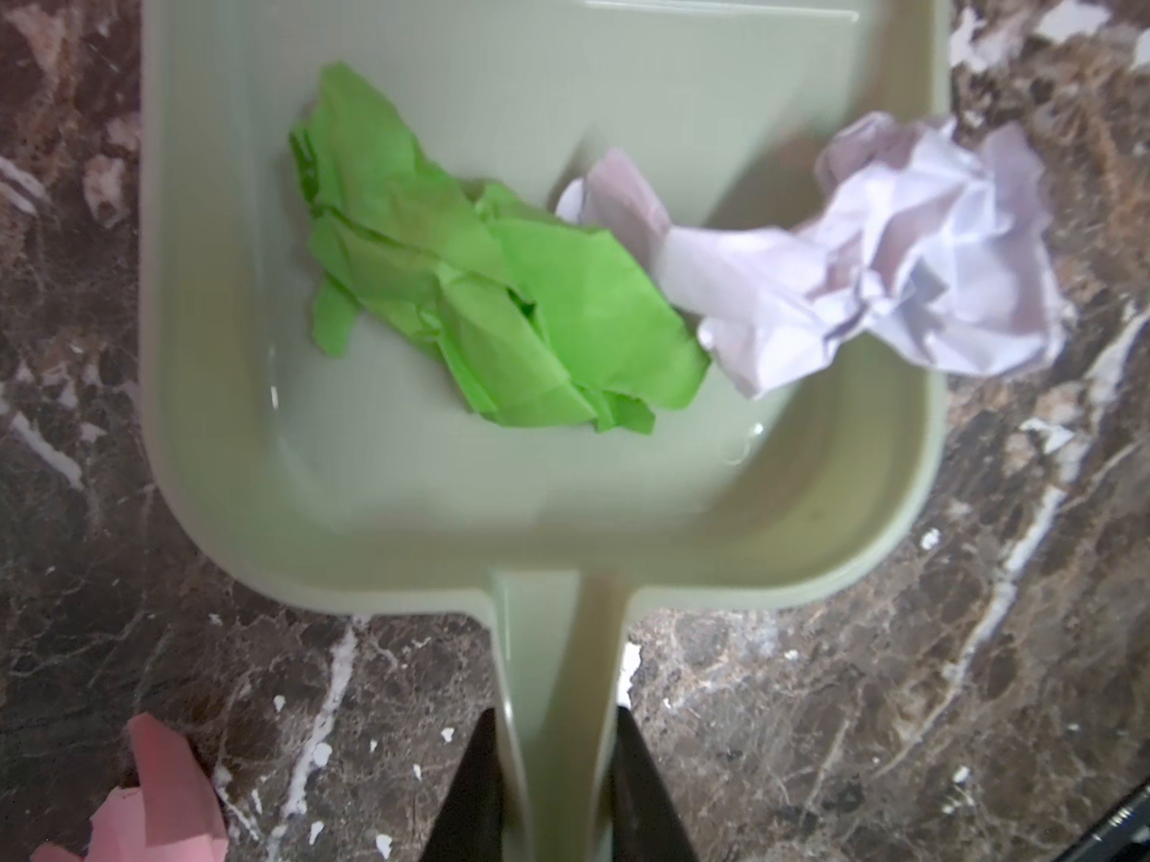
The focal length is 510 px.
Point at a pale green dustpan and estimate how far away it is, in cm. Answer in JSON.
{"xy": [644, 74], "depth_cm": 9.5}
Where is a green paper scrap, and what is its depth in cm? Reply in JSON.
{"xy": [522, 296], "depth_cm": 7.8}
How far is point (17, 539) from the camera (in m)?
0.156
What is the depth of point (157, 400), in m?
0.070
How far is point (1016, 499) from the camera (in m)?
0.140
